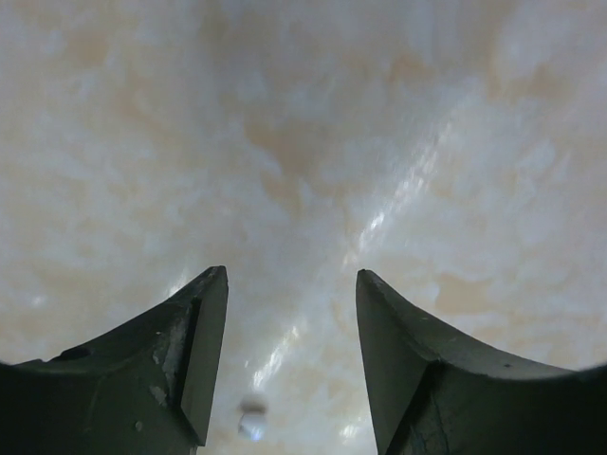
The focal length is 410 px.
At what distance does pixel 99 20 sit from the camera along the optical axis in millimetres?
149

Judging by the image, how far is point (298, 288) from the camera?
0.217 metres

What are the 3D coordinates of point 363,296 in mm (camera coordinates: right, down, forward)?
(19, 21, 129)

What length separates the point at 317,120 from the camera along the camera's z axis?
0.170m

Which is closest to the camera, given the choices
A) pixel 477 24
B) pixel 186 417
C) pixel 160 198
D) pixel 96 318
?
pixel 186 417

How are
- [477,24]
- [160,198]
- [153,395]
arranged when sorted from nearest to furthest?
[153,395] < [477,24] < [160,198]

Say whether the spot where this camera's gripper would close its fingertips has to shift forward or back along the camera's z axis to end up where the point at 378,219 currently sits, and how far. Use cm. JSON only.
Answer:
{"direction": "forward", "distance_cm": 4.6}

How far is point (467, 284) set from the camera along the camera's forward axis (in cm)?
21.7

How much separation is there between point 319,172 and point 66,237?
0.129 metres

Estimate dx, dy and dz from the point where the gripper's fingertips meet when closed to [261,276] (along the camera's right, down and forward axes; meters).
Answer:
(-0.016, 0.006, 0.063)

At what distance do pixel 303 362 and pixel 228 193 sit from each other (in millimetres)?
118

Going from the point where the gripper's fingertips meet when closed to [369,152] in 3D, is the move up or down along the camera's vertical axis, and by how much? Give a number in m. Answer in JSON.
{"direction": "up", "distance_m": 0.052}

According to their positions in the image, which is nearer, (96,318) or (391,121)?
(391,121)

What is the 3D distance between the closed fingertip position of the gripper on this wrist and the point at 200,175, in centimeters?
6.7

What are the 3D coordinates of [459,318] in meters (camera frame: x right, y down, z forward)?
(0.086, 0.051, 0.229)

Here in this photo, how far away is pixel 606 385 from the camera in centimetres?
3.6

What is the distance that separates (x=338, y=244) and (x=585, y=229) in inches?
4.68

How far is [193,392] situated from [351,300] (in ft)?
0.440

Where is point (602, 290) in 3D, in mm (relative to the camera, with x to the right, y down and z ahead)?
(158, 33, 220)

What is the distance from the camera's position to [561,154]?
180 mm

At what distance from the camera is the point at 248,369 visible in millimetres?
249

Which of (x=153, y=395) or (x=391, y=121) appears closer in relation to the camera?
(x=153, y=395)

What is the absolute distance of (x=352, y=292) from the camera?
0.218 metres

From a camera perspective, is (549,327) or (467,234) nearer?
(467,234)

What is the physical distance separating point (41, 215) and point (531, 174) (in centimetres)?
22.8

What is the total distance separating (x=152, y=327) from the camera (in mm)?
89

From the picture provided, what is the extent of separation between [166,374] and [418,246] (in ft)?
0.502
